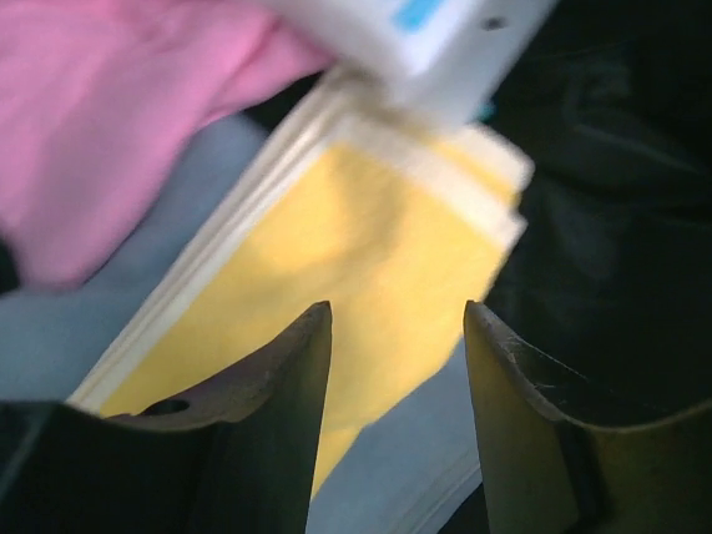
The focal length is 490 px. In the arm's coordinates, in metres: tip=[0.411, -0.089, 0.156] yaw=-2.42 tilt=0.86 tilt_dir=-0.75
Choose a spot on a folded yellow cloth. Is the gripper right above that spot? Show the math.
Folded yellow cloth: at (374, 248)
Going straight down, the gripper lands at: (421, 280)
Error right in the image ≈ -0.019 m
Error up in the image ≈ 0.014 m
Image right, in the arm's axes = (cos(yaw), sin(yaw)) = (cos(-2.42), sin(-2.42)) = (-0.751, -0.661)
Image up, in the arm's axes = (-sin(yaw), cos(yaw)) = (0.661, -0.751)
Move = error right × image right + error up × image up = -0.019 × (-0.751, -0.661) + 0.014 × (0.661, -0.751) = (0.024, 0.002) m
New position = tip + move = (0.411, -0.089) + (0.024, 0.002) = (0.435, -0.087) m
Length of the move = √(0.024² + 0.002²) = 0.024 m
Lined up (within 0.02 m)? 0.024 ≥ 0.02, so no
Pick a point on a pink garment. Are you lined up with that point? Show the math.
Pink garment: at (114, 86)
Going straight down, the gripper lands at: (421, 280)
Error right in the image ≈ -0.152 m
Error up in the image ≈ 0.095 m
Image right, in the arm's axes = (cos(yaw), sin(yaw)) = (cos(-2.42), sin(-2.42)) = (-0.751, -0.661)
Image up, in the arm's axes = (-sin(yaw), cos(yaw)) = (0.661, -0.751)
Move = error right × image right + error up × image up = -0.152 × (-0.751, -0.661) + 0.095 × (0.661, -0.751) = (0.177, 0.029) m
New position = tip + move = (0.411, -0.089) + (0.177, 0.029) = (0.588, -0.060) m
Length of the move = √(0.177² + 0.029²) = 0.179 m
Lined up (within 0.02 m)? 0.179 ≥ 0.02, so no
